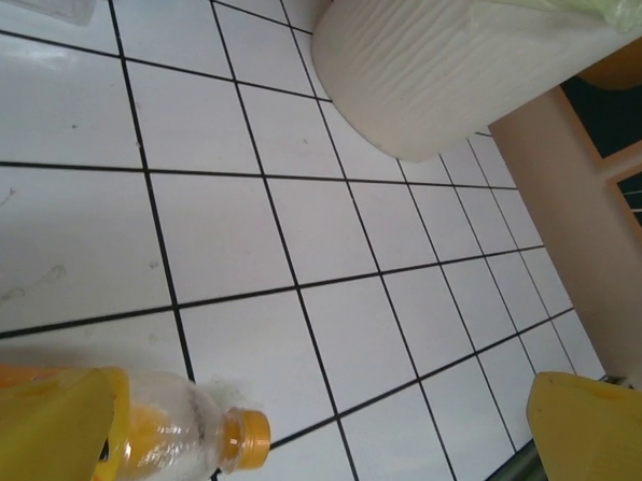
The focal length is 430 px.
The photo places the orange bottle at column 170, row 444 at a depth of 184mm.
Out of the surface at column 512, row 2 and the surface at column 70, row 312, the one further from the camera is the surface at column 512, row 2.
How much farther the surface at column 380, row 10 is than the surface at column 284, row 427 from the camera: 113mm.
